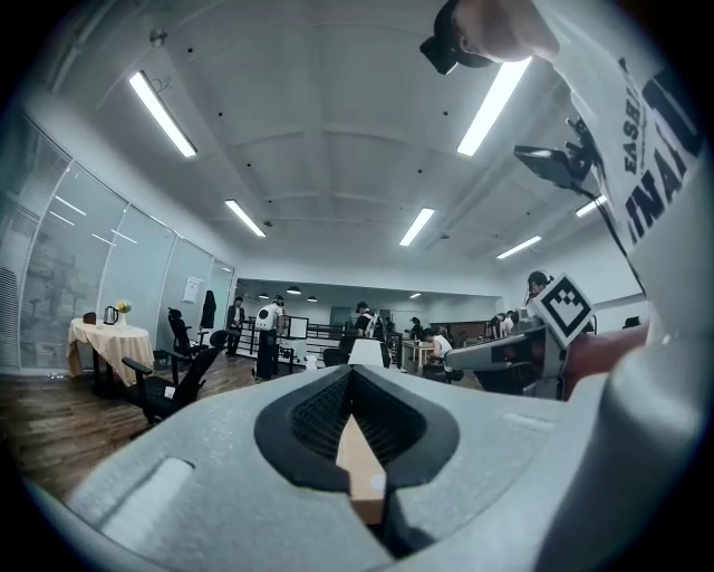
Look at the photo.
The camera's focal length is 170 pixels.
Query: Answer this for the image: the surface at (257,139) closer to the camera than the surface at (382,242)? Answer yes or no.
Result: yes
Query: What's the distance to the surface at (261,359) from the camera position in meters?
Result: Somewhere near 2.76 m.
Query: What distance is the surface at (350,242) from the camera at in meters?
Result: It's roughly 4.66 m from the lens.
